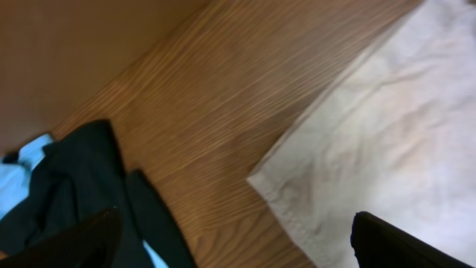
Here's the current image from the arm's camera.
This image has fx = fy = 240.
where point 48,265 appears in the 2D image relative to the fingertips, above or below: below
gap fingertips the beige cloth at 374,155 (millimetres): 202
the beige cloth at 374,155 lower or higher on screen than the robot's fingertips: higher
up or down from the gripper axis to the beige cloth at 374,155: down
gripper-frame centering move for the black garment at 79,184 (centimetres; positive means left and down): 24.1, 15.5
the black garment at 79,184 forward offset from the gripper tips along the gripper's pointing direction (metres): 0.221
